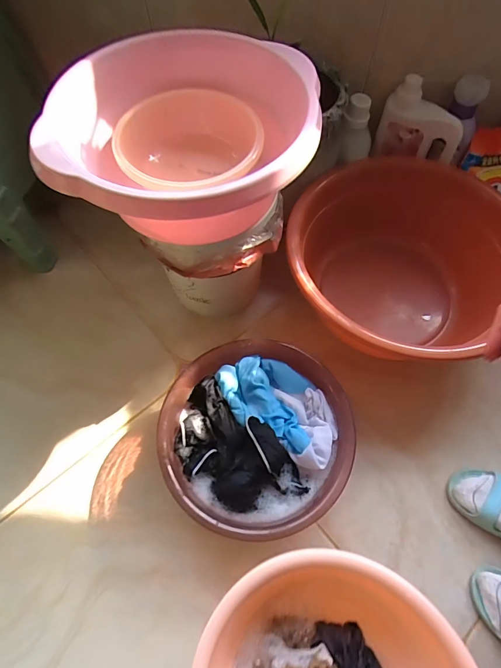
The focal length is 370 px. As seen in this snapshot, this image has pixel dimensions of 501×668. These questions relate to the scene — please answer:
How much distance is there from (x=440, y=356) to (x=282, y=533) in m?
0.37

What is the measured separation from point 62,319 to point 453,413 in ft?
2.74

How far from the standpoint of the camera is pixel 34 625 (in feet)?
1.86

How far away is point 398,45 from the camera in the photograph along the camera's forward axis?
683 mm

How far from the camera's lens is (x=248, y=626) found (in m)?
0.51

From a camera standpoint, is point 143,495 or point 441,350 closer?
point 441,350

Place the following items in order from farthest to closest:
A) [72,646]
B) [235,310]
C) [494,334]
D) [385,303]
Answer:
[385,303]
[235,310]
[72,646]
[494,334]

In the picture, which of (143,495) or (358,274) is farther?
(358,274)

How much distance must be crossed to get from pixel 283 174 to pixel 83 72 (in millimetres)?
340

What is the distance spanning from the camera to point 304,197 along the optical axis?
0.73 m

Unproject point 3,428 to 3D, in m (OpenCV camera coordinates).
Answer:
(-0.482, 0.185, 0.721)

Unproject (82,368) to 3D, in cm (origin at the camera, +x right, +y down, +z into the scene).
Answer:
(-35.8, 7.4, 78.7)

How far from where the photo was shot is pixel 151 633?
1.844ft

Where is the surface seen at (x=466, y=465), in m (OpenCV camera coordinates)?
(0.392, 0.239, 0.670)

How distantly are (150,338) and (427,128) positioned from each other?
0.73 meters

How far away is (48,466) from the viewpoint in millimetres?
681

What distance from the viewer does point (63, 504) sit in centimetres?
64.5

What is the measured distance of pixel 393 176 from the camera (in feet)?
2.52

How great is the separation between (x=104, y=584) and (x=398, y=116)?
3.438 feet

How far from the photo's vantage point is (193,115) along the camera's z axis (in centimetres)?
61.2

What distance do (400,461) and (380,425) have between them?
0.07 metres

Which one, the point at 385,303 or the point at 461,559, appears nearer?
the point at 461,559

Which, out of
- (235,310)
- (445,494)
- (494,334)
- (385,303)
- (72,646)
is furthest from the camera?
(385,303)
